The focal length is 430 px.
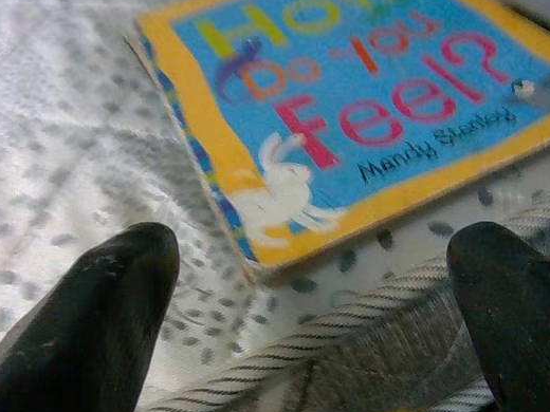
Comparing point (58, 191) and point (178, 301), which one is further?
point (58, 191)

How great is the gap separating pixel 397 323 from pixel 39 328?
0.107 metres

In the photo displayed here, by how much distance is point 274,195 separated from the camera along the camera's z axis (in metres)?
0.166

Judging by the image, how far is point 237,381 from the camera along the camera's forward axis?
13.1 cm

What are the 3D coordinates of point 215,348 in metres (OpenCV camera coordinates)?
(-0.019, 0.046, 0.138)

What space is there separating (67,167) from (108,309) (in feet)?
0.499

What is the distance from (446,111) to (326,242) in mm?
77

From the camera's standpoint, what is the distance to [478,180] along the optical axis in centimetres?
15.5

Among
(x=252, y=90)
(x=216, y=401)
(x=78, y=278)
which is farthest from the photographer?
(x=252, y=90)

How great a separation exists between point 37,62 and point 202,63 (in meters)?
0.104

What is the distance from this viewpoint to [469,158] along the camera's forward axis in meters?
0.160

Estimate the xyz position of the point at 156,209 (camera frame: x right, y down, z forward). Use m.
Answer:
(-0.048, 0.002, 0.174)

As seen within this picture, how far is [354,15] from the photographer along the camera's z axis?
22.5cm

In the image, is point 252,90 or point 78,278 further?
point 252,90

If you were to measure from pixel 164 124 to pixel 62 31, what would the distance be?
4.74 inches

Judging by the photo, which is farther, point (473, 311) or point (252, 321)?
point (252, 321)

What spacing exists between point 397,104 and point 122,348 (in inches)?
5.95

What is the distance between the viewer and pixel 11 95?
0.777ft

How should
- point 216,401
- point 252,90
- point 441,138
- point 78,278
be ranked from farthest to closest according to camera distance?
point 252,90 → point 441,138 → point 216,401 → point 78,278

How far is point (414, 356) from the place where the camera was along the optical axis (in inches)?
5.59

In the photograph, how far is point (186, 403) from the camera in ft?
0.423

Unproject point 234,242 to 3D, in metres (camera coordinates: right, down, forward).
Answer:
(-0.015, 0.013, 0.158)

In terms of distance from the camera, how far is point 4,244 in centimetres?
17.7
